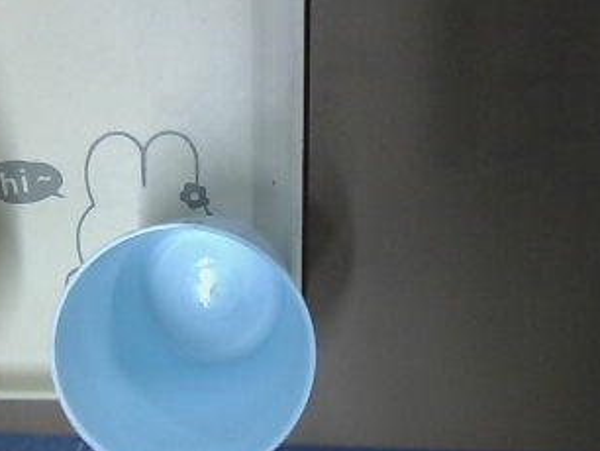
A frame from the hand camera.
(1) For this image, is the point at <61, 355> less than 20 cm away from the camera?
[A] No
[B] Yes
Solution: A
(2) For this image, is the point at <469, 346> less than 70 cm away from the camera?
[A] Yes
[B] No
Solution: A
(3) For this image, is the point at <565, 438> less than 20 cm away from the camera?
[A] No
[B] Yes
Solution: A
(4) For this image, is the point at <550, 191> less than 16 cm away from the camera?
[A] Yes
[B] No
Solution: B
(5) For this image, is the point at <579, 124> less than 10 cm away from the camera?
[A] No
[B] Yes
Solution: A
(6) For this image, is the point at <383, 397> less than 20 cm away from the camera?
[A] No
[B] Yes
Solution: A
